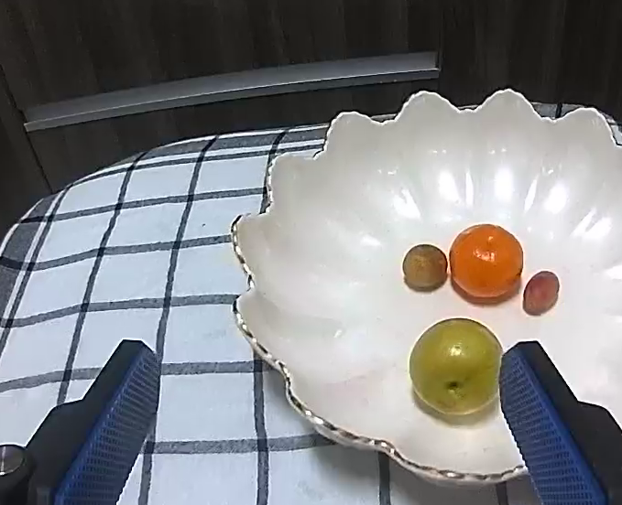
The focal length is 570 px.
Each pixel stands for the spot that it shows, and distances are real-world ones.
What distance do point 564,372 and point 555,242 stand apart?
0.105m

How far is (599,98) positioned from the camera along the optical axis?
2.433 feet

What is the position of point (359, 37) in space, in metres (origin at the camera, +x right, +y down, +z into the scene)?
(0.061, -0.271, 0.672)

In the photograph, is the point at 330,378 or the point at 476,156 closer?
the point at 330,378

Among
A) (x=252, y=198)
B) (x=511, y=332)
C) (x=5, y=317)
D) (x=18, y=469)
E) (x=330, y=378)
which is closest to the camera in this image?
(x=18, y=469)

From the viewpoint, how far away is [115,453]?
9.2 centimetres

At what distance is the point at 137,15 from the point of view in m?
0.633

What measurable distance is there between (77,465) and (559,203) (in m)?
0.361

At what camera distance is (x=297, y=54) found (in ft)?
2.252

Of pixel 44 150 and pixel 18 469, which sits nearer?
pixel 18 469

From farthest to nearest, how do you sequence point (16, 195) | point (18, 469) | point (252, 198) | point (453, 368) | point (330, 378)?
point (16, 195), point (252, 198), point (330, 378), point (453, 368), point (18, 469)

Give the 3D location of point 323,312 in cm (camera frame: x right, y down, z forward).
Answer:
(0.7, 3.5, 33.0)

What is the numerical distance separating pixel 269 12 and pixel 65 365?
494 millimetres

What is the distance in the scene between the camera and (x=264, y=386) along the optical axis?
0.313m

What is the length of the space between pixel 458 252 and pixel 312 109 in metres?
0.463

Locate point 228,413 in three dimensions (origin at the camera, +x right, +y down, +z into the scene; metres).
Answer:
(-0.046, 0.090, 0.302)

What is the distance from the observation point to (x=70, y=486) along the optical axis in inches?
2.91

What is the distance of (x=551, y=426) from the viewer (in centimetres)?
8.7

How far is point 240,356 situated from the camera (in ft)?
1.081

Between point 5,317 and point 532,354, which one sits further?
point 5,317

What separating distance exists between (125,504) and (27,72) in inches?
24.61

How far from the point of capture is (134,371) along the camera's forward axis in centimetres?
10.4

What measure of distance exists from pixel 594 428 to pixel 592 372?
23.0 cm
